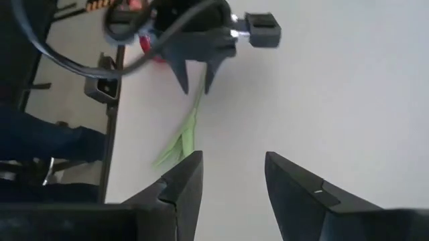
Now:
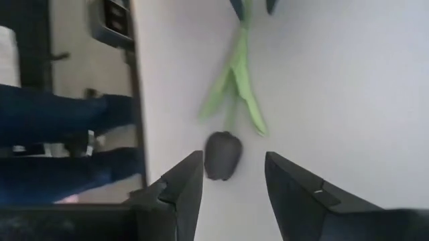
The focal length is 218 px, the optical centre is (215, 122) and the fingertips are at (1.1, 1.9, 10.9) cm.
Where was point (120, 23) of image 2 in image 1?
[109, 87]
